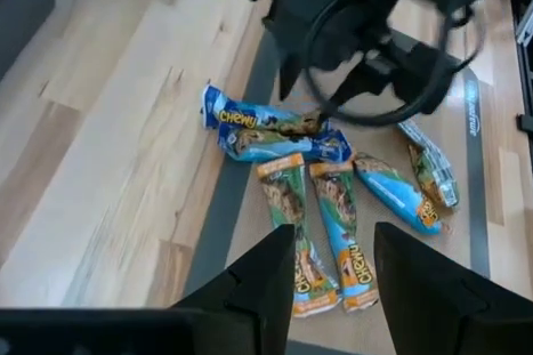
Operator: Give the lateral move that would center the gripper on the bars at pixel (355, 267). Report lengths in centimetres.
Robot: right by 3 cm
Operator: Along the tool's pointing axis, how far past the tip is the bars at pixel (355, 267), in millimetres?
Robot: 172 mm
